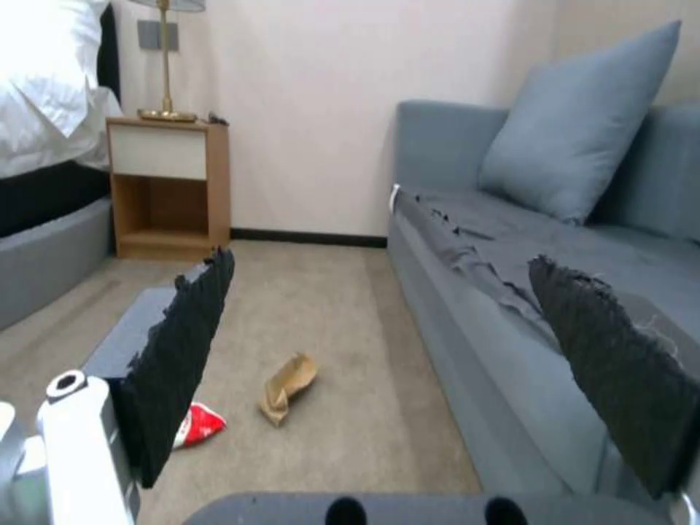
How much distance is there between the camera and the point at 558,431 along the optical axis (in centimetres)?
43.8

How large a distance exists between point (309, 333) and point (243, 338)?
0.660 ft

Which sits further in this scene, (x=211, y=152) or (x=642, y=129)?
(x=211, y=152)

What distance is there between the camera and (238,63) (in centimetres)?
168.7

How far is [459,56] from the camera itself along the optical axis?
1.741 meters

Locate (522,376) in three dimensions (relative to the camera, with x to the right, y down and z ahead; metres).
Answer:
(0.245, 0.120, 0.505)

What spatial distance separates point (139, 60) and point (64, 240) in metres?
0.817

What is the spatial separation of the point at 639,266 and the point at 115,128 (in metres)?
1.716

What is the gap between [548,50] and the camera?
1.758 m

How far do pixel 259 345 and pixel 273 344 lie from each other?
4.0 centimetres

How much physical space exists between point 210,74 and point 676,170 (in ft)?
5.898

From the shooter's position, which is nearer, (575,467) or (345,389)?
(575,467)

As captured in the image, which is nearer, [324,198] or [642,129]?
[642,129]

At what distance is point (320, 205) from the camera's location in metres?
1.844

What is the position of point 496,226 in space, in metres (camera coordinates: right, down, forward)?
(0.396, -0.078, 0.961)

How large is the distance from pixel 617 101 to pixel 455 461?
0.942 m

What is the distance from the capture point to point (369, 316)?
4.096 ft

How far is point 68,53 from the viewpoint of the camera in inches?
53.89

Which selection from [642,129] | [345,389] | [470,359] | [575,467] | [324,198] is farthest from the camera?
[324,198]

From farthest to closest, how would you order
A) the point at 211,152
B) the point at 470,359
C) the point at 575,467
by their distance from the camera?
the point at 211,152 → the point at 470,359 → the point at 575,467

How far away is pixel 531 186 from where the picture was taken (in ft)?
3.992

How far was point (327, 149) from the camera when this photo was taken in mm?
1792

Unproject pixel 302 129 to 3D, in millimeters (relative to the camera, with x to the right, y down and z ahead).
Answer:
(-238, -505, 1765)
